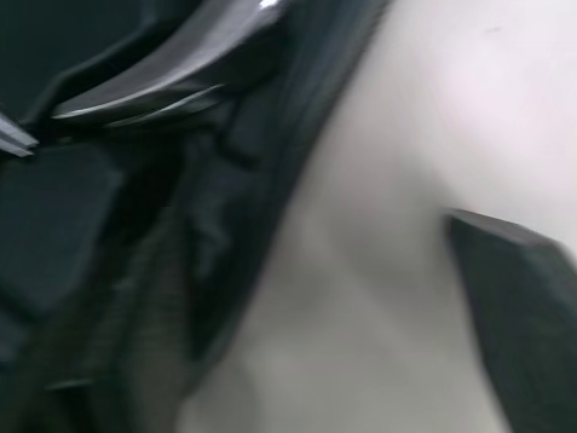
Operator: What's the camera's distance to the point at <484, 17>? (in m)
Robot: Close to 0.103 m.
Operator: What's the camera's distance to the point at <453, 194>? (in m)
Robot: Close to 0.105 m.
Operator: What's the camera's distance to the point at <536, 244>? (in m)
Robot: Close to 0.076 m.
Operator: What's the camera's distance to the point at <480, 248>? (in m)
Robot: Close to 0.087 m.
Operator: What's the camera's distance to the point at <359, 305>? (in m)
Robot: Close to 0.110 m.
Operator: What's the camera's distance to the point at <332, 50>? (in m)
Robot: Close to 0.091 m.
